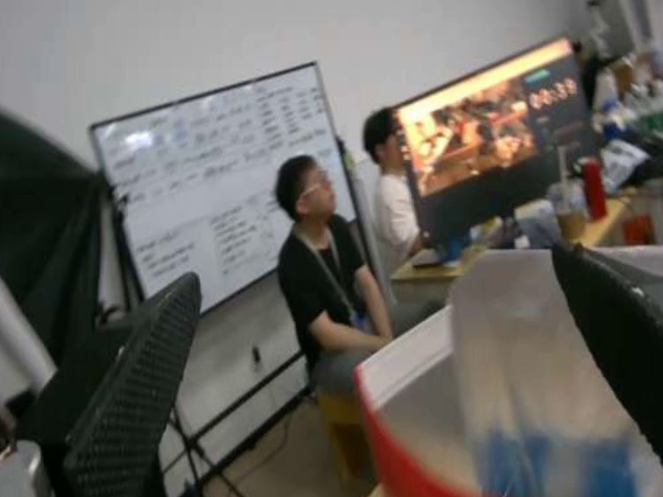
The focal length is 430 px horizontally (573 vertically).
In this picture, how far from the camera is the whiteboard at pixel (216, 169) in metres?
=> Approx. 2.46 m.
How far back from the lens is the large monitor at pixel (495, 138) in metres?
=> Approx. 1.36 m.
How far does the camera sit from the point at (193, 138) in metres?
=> Approx. 2.39 m.
